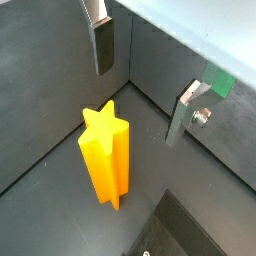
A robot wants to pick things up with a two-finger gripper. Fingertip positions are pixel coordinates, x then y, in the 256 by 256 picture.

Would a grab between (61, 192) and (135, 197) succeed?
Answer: No

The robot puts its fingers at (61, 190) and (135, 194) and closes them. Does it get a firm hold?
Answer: No

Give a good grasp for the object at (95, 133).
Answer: [[75, 152], [136, 136]]

